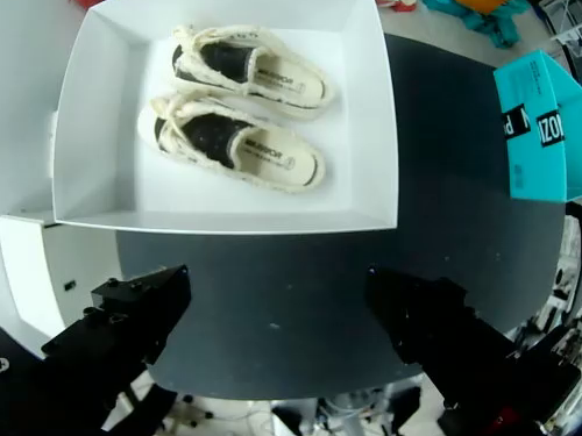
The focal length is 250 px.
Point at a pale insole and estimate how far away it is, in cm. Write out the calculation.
Pixel: (271, 155)
Edges: (270, 182), (284, 133)
Size in the image = sqrt((284 - 270)^2 + (182 - 133)^2) = 51 px
Actual size: about 6.3 cm
Depth = focal length * actual size / size in the image = 250 * 6.3 / 51 = 30.9 cm
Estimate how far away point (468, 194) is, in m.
0.350
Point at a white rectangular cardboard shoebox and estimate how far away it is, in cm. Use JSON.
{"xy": [113, 183], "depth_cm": 32.6}
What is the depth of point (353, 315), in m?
0.348
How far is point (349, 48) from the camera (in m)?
0.305
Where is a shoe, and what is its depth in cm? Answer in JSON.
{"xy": [193, 128], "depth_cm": 27.6}
